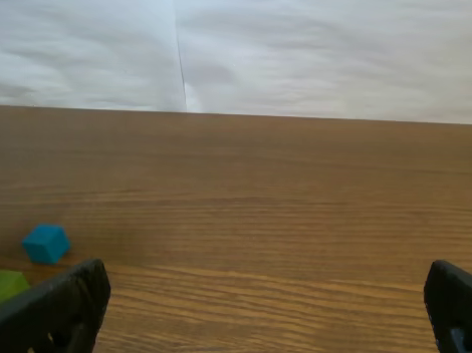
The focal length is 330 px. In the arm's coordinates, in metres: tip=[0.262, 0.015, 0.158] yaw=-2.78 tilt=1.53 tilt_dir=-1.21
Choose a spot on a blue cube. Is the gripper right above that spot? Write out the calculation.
Blue cube: at (45, 244)
Spot straight below the gripper: below the picture
Offset right in the picture ≈ -0.216 m
Offset up in the picture ≈ 0.165 m
Picture right, in the arm's axes = (cos(yaw), sin(yaw)) = (cos(-2.78), sin(-2.78)) = (-0.935, -0.354)
Picture up, in the arm's axes = (-sin(yaw), cos(yaw)) = (0.354, -0.935)
Move = offset right × picture right + offset up × picture up = -0.216 × (-0.935, -0.354) + 0.165 × (0.354, -0.935) = (0.260, -0.078) m
New position = tip + move = (0.262, 0.015) + (0.260, -0.078) = (0.522, -0.063) m
Length of the move = √(0.260² + (-0.078)²) = 0.271 m
Lined up (within 0.02 m)? 0.271 ≥ 0.02, so no
